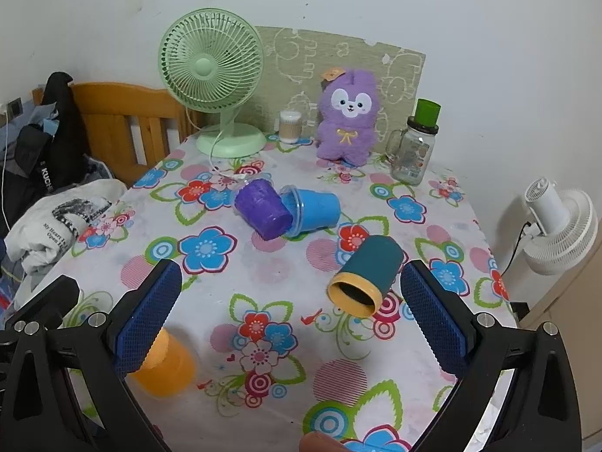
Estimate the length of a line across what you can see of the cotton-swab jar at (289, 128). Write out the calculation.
Real size ≈ 8.4 cm
Opposite edges: (289, 143), (291, 110)
Size in pixels = √((291 − 289)² + (143 − 110)²) = 33 px
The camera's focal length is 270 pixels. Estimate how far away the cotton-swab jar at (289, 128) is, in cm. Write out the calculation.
Distance from the camera = focal length × real size / size in pixels = 270 × 8.4 / 33 = 68.7 cm
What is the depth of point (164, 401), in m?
0.181
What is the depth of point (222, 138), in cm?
62.0
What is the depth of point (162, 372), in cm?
17.6
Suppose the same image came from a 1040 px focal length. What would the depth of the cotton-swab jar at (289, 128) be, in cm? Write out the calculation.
Distance from the camera = focal length × real size / size in pixels = 1040 × 8.4 / 33 = 264.7 cm
